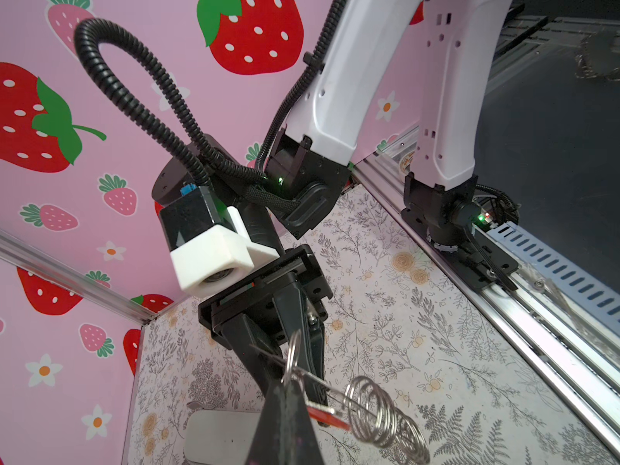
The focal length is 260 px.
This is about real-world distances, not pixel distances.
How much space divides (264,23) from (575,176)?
57.3 centimetres

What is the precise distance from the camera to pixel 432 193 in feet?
1.227

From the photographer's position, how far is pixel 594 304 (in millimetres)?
360

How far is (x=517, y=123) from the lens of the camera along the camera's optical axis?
22.77 inches

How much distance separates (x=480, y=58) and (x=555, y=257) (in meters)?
0.296

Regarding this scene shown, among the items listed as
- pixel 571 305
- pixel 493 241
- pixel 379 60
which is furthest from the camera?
pixel 493 241

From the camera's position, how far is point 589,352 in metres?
0.336

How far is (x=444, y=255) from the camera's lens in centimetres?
46.8

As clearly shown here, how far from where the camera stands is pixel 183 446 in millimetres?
422

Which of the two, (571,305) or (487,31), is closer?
(487,31)

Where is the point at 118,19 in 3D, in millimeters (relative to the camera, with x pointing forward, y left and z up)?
(396, 301, 313)

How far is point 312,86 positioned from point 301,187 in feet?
0.249

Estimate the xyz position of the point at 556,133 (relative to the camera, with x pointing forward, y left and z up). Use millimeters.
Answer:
(528, -443, 167)

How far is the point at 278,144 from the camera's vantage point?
231 mm

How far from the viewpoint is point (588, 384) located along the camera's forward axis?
32.0 cm

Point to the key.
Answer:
(328, 417)

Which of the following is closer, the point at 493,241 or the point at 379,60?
the point at 379,60

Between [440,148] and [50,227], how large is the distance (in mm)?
756
